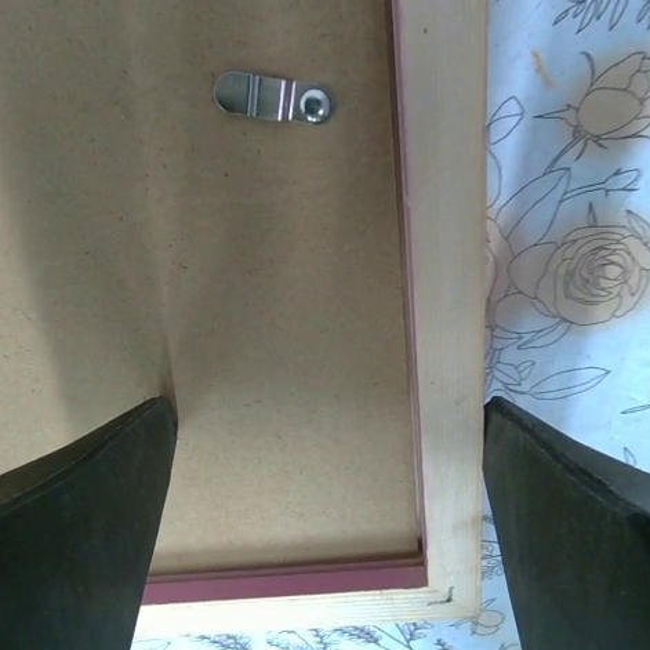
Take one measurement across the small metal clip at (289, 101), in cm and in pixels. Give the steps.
True span ≈ 2.4 cm
Edges: (214, 89), (331, 108)
Span in the image = √((331 - 214)² + (108 - 89)²) = 119 px
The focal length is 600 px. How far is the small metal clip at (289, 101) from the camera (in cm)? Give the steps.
Distance = focal length × true span / span in the image = 600 × 2.4 / 119 = 12.1 cm
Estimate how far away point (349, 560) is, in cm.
18.1
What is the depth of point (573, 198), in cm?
13.4
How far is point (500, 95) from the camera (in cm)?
12.4
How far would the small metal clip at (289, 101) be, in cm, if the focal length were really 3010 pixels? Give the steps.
Distance = focal length × true span / span in the image = 3010 × 2.4 / 119 = 60.7 cm
